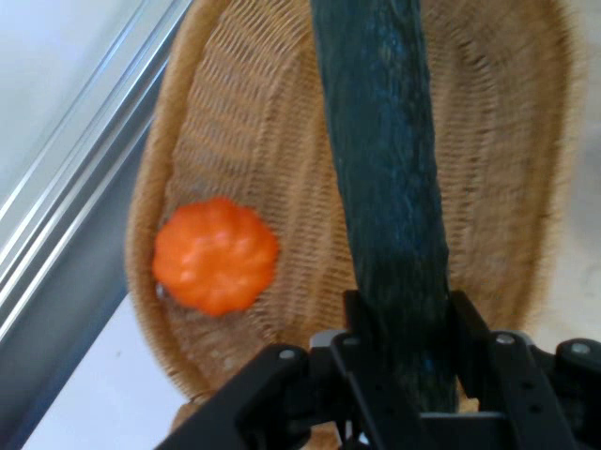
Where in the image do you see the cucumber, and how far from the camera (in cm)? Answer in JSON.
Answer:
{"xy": [385, 178], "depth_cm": 15.5}

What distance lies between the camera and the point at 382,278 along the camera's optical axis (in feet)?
0.532

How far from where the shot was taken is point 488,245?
369 mm

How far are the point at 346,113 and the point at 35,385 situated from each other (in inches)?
17.48

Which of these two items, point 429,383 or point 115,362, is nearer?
point 429,383

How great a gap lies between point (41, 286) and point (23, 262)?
1.05 inches

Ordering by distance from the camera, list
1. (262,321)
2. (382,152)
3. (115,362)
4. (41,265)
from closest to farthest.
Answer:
1. (382,152)
2. (262,321)
3. (115,362)
4. (41,265)

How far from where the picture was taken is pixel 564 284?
14.36 inches

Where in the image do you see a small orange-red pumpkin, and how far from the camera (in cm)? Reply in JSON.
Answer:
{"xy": [217, 253], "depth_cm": 36.7}

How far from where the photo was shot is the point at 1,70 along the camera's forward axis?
1.564 feet

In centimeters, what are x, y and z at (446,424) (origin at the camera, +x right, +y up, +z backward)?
(2.7, -3.7, -10.6)

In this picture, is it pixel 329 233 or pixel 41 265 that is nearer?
pixel 329 233

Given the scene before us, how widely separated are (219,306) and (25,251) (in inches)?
9.01

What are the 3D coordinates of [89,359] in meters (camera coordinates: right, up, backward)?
(-0.170, -0.109, -0.462)

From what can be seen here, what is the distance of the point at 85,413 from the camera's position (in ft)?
1.485

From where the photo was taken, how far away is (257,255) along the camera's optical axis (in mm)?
373

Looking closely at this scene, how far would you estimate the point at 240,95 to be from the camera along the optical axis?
0.432 metres

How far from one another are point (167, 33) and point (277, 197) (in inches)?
7.74

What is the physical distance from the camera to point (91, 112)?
20.20 inches
